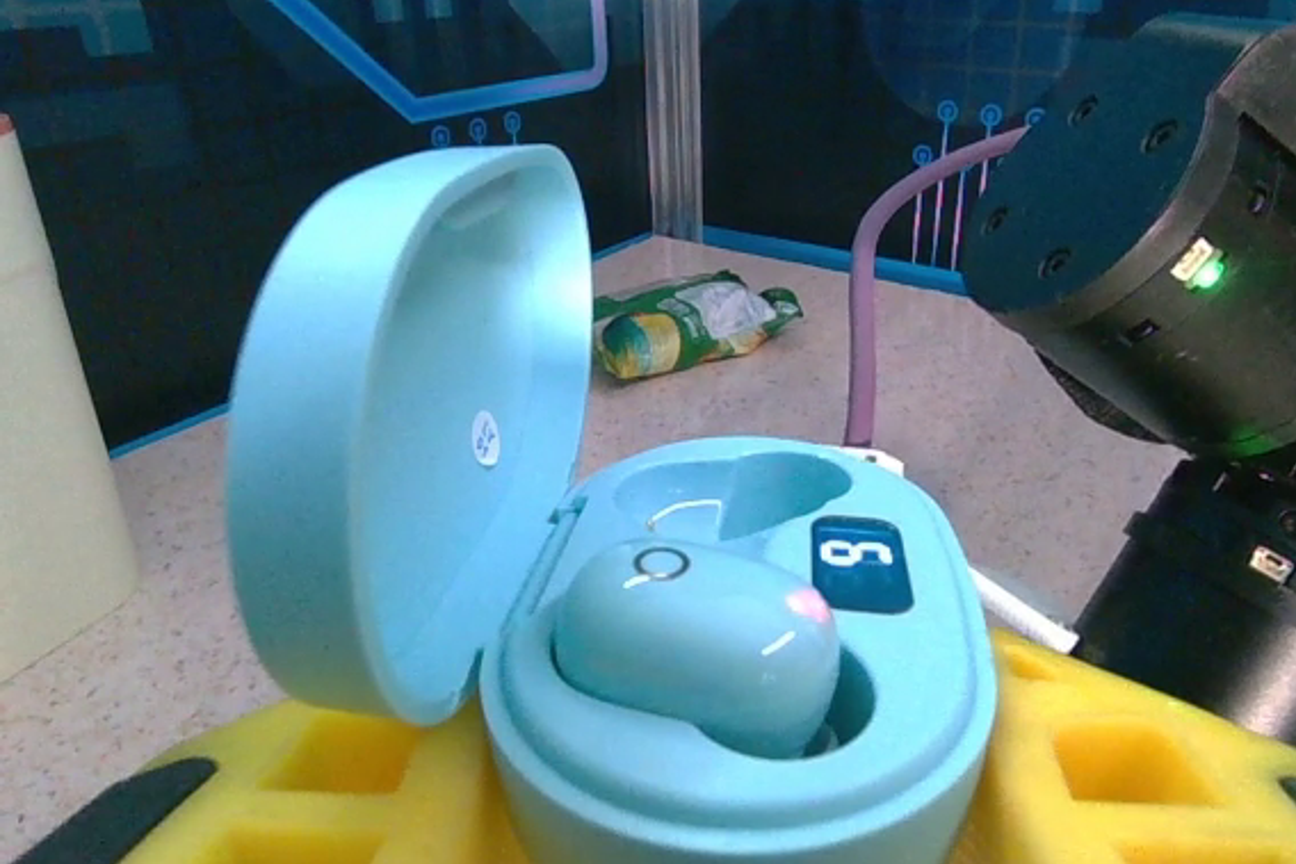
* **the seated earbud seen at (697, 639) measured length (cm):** 2.0
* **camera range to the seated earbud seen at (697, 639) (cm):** 6.0
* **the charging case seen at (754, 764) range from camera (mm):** 55
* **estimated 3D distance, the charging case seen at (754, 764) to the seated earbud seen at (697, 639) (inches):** 0.3
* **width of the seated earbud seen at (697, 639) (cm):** 1.3
